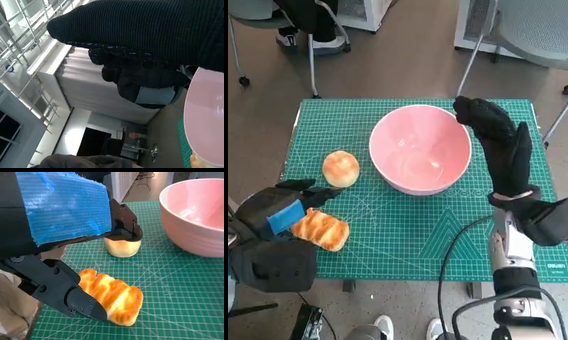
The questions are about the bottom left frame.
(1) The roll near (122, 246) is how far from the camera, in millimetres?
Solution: 267 mm
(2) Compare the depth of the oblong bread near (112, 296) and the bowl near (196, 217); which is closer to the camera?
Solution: the oblong bread
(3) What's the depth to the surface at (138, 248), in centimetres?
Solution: 30.5 cm
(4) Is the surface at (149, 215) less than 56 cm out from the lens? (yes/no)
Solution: yes
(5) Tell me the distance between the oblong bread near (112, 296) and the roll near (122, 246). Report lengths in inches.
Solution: 4.5 in
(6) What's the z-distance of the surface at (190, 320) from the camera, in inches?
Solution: 7.7 in
